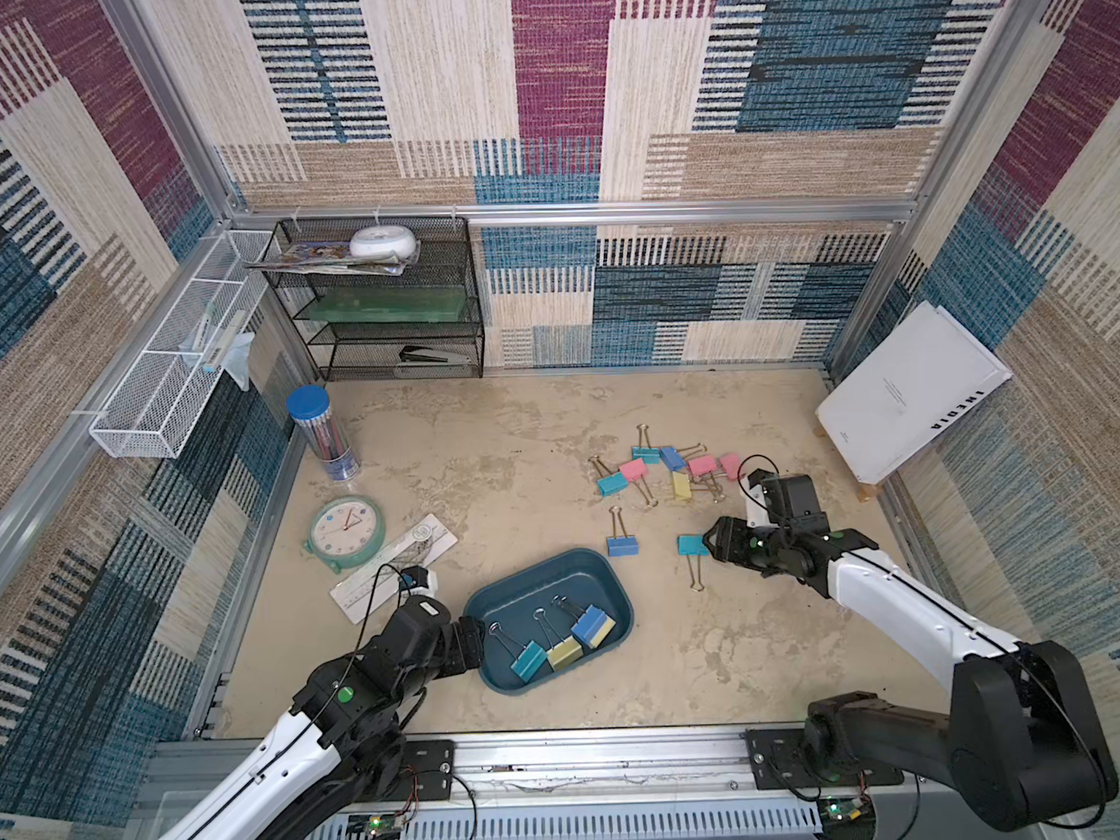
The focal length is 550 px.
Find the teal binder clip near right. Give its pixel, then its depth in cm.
(535, 653), 82.7 cm
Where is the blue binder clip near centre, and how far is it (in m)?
(594, 627), 0.828 m
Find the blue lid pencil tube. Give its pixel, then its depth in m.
(310, 407), 0.914 m
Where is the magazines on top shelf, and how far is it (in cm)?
(368, 252), 88.4 cm
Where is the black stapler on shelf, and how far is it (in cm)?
(410, 353), 112.3 cm
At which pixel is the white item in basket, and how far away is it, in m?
(235, 361), 0.791 m
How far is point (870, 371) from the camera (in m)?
0.976
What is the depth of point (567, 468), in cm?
106.7
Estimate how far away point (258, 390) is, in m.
1.056
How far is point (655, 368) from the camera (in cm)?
126.5
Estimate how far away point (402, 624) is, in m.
0.605
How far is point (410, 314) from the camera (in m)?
0.953
